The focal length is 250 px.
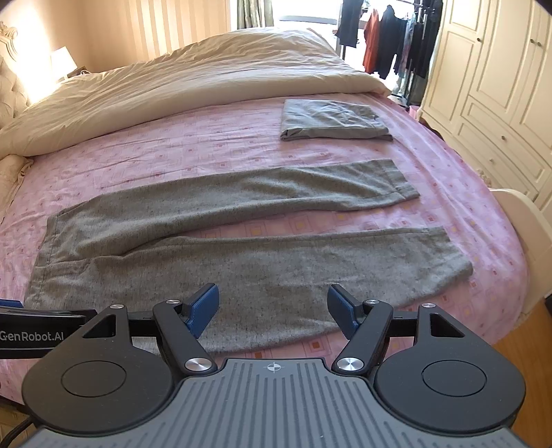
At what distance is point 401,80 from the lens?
6.769 ft

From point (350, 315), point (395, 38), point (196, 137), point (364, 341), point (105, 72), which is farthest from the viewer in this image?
point (395, 38)

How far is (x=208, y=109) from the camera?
0.768 metres

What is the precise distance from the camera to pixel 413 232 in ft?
1.400

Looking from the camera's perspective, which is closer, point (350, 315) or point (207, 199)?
point (350, 315)

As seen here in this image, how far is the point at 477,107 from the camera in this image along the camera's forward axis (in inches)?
47.30

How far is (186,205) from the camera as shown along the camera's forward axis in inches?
18.90

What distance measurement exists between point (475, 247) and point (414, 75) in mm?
2350

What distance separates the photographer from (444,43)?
1.255 m

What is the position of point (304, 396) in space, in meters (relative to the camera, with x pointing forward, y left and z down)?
(0.047, -0.007, 0.036)

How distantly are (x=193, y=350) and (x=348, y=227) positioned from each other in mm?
411

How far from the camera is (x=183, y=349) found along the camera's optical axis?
0.207ft

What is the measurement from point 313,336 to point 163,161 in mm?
525

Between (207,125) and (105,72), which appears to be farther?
(105,72)

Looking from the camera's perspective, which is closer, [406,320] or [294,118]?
[406,320]

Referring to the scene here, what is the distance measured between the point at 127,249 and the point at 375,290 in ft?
1.369

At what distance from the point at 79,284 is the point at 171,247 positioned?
189mm

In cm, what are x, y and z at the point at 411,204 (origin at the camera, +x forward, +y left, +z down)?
(48.7, -29.2, -5.6)

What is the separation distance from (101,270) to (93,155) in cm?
49.1

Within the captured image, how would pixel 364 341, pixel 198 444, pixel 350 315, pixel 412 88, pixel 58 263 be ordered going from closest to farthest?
pixel 198 444 → pixel 364 341 → pixel 350 315 → pixel 58 263 → pixel 412 88

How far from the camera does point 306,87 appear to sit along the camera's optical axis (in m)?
0.822

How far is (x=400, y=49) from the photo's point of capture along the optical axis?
1.617 m

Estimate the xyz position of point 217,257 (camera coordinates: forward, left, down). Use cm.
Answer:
(40.2, 9.1, 4.4)
